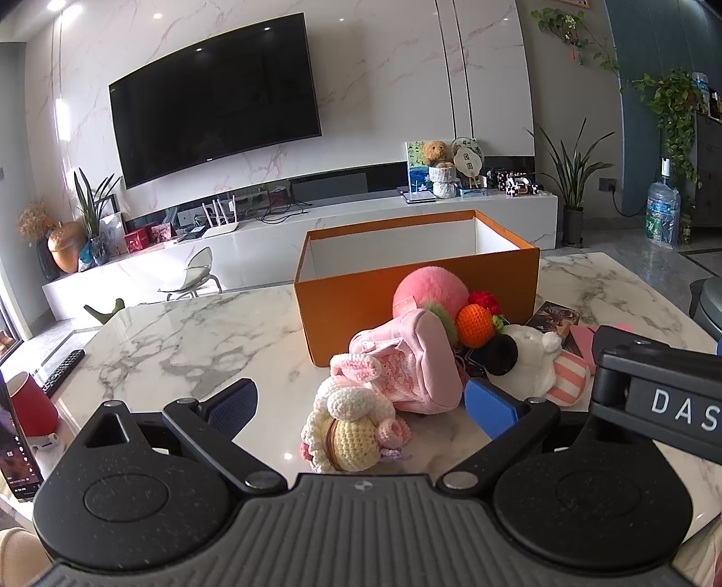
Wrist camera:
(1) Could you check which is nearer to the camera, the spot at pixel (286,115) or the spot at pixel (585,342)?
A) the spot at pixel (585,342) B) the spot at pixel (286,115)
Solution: A) the spot at pixel (585,342)
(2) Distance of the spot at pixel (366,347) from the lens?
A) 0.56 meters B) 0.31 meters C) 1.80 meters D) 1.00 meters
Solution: B) 0.31 meters
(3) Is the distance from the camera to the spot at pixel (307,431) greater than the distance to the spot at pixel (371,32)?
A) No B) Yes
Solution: A) No
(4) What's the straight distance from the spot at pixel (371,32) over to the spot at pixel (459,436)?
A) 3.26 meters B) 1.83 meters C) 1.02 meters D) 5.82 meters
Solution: B) 1.83 meters
